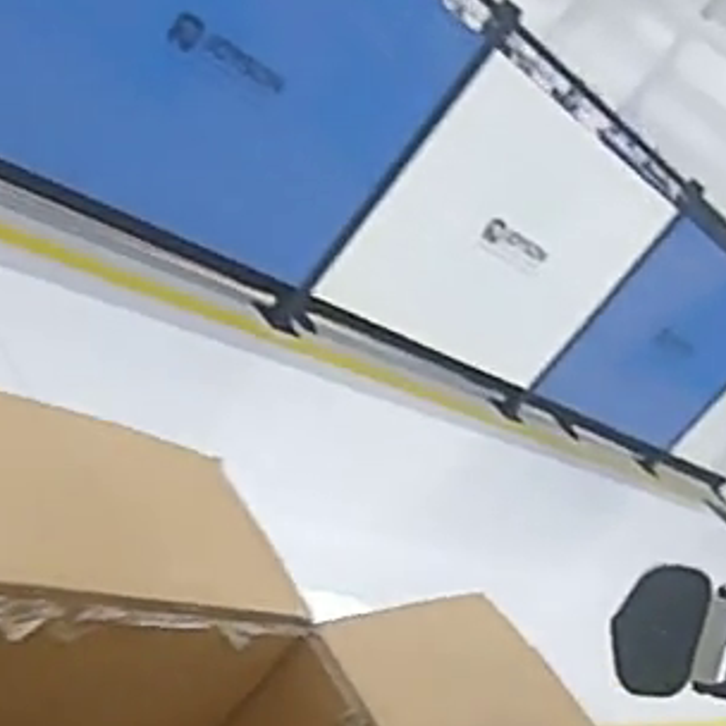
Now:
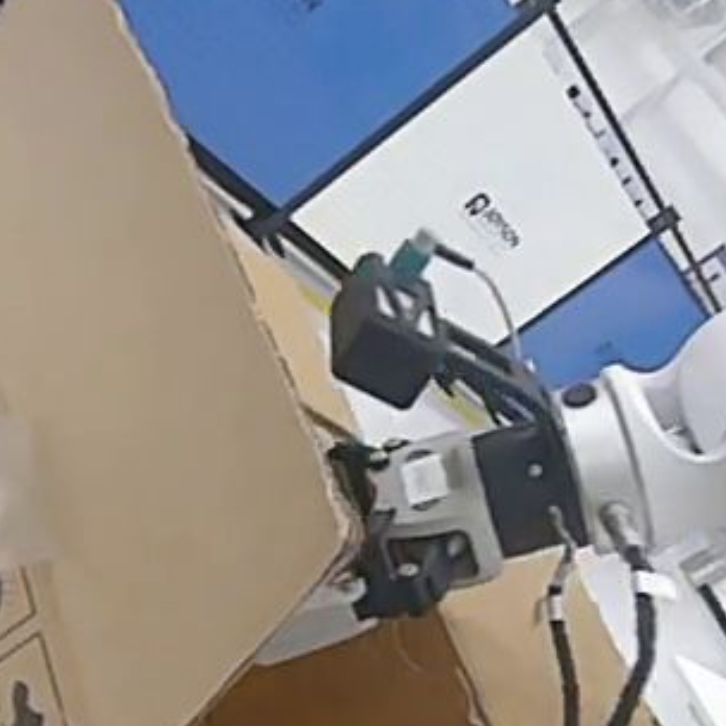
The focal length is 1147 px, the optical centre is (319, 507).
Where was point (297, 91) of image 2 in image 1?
[288, 168]
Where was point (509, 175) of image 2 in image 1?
[520, 193]
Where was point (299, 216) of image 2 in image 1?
[320, 288]
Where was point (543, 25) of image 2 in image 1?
[512, 41]
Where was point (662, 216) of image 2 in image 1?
[685, 192]
